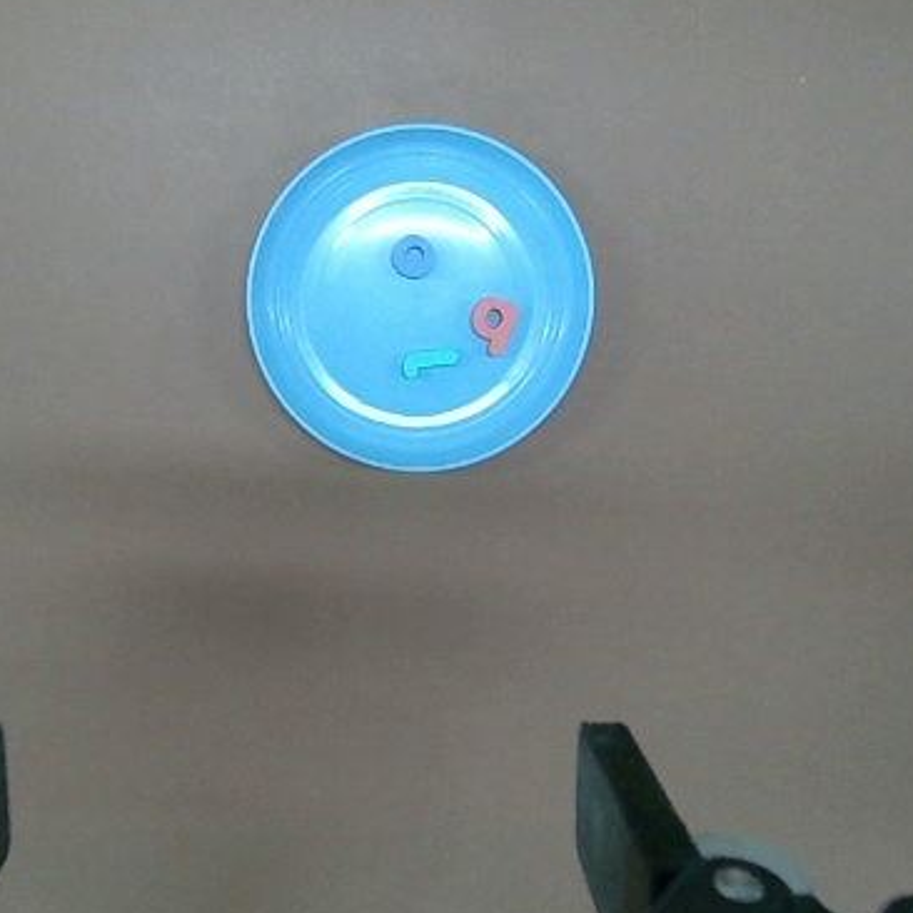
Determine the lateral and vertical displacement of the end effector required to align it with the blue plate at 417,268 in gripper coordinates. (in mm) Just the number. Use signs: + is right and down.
[45, -91]
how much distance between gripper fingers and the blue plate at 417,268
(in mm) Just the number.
425
